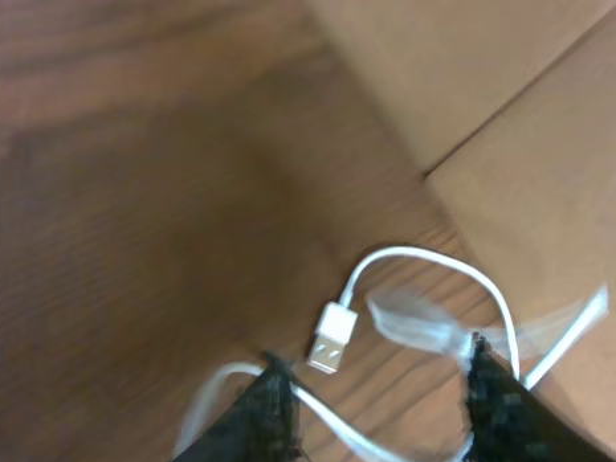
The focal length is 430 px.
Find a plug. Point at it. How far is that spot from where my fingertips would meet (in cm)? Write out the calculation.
Where the fingertips would meet: pixel (367, 394), depth ≈ 9.5 cm
Plug: pixel (338, 318), depth ≈ 17.6 cm
Forward = object depth - fingertip depth = 17.6 - 9.5 = 8.1 cm
Right of the fingertips ≈ -1.2 cm
Down from the fingertips ≈ -0.1 cm
Total distance = √(forward² + right² + down²) = √(8.1² + (-1.2)² + (-0.1)²) = 8.2 cm
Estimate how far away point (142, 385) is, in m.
0.144
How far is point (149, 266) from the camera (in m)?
0.157
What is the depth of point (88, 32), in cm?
17.9
